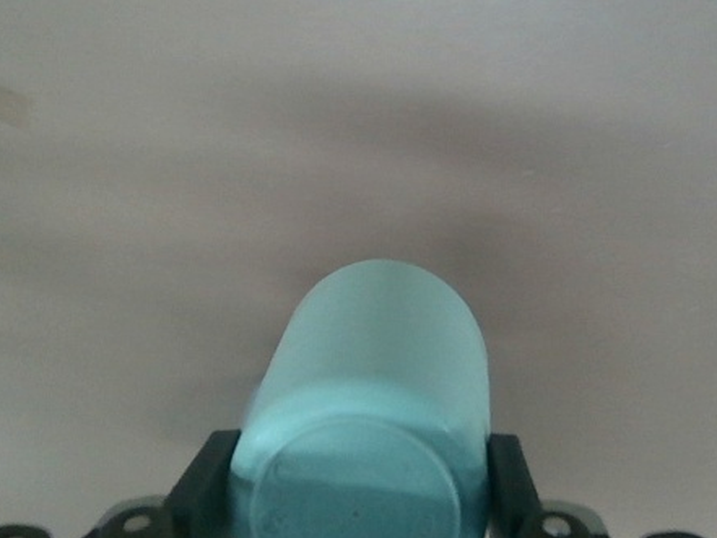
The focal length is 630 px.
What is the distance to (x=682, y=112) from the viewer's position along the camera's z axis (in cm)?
37.0

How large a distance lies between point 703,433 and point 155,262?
0.419m

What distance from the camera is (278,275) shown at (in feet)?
1.483

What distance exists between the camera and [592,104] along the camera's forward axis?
0.376 m

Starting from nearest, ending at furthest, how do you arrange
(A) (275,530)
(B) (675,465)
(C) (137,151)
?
(A) (275,530), (C) (137,151), (B) (675,465)

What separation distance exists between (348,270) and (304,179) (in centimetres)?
22.8

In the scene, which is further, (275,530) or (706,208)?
(706,208)

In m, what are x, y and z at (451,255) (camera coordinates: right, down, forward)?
(0.064, -0.009, 0.428)

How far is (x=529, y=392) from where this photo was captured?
1.505 ft

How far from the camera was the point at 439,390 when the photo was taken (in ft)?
0.440

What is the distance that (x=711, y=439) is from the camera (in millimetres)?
452

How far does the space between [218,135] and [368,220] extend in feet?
0.372

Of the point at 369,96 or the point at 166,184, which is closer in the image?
the point at 369,96

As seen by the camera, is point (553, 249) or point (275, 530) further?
point (553, 249)

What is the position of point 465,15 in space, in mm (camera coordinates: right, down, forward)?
(65, -153, 368)

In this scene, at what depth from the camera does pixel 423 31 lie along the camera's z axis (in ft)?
1.232

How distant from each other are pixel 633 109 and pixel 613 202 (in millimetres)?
61

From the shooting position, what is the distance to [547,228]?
41.0 cm

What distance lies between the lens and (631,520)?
490 millimetres

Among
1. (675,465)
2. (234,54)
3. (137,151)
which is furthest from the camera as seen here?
(675,465)

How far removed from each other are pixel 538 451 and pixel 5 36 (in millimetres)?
469

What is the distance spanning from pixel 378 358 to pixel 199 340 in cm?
36.6

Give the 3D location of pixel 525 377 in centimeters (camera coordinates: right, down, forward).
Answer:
(12.2, 7.9, 45.4)
